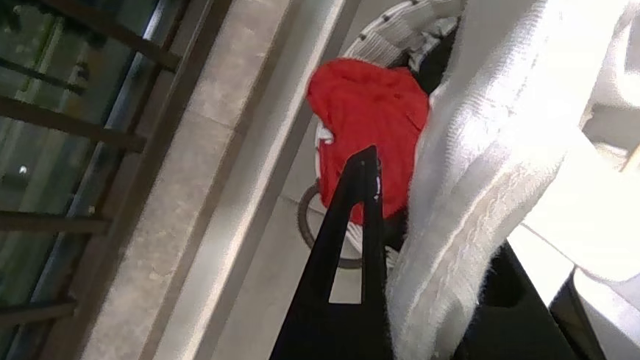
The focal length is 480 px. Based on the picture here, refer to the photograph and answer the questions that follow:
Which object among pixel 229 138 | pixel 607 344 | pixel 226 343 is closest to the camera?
pixel 607 344

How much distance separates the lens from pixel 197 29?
2.400 ft

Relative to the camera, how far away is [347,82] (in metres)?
0.573

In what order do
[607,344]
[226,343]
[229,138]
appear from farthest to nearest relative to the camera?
[226,343], [229,138], [607,344]

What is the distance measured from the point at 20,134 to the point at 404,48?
1.633 feet

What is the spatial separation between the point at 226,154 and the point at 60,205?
0.237 meters

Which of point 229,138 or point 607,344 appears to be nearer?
point 607,344

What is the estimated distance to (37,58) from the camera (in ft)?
1.914

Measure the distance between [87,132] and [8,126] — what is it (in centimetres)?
10.2

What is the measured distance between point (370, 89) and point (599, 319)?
397 millimetres

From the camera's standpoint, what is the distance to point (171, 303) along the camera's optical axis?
78.3cm

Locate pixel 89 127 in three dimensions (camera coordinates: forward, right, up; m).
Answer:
(0.676, -0.313, 0.071)

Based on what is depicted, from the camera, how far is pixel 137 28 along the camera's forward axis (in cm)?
68.3

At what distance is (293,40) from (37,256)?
495 millimetres

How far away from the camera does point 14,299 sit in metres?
0.679

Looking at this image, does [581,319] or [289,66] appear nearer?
[581,319]

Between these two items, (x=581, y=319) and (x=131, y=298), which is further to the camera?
(x=131, y=298)

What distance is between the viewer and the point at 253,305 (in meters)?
0.994

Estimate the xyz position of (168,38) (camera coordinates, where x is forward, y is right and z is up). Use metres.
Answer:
(0.728, -0.223, 0.210)

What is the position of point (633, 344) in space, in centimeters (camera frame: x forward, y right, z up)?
(54.3, 37.9, -19.9)

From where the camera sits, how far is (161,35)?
72.1 centimetres

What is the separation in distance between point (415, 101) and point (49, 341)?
0.653 m

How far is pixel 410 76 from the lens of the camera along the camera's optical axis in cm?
58.2
